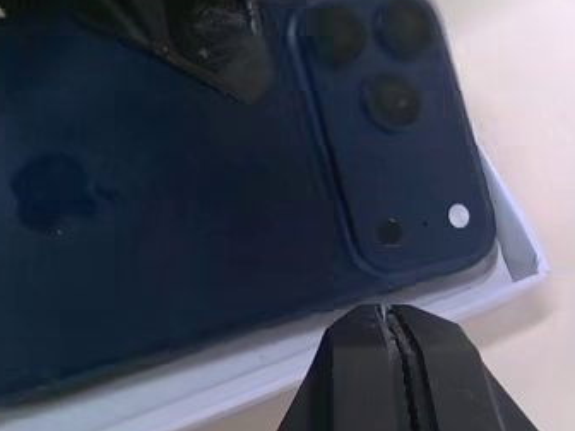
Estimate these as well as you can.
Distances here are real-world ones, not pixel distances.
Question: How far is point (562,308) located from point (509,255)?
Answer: About 2.5cm

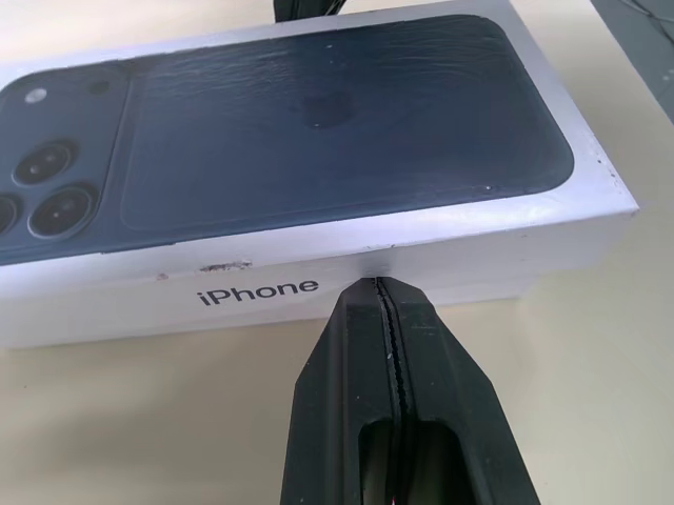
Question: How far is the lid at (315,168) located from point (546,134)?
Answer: About 5.7cm

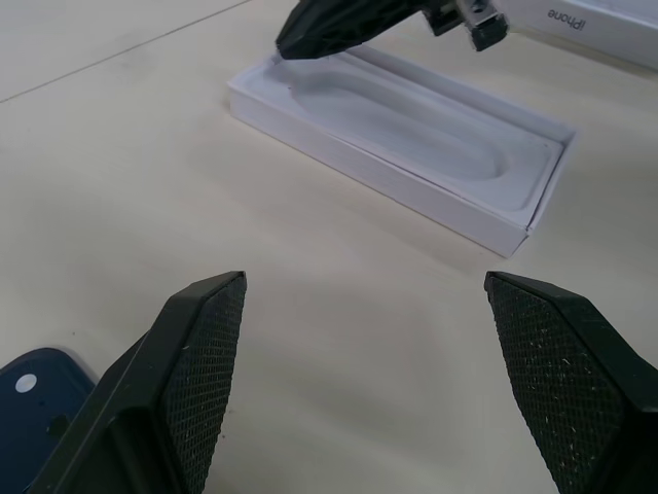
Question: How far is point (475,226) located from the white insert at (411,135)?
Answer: About 7.1cm

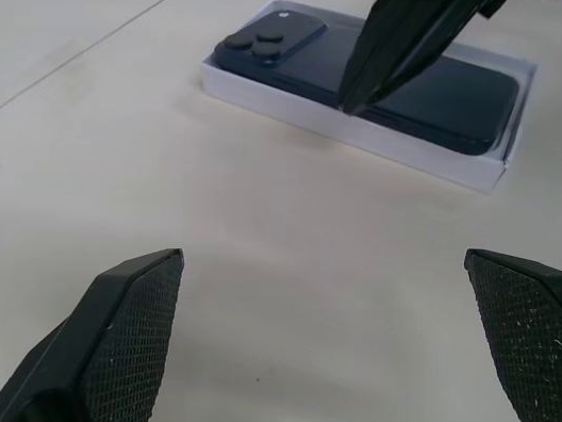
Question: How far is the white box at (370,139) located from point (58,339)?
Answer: About 17.8cm

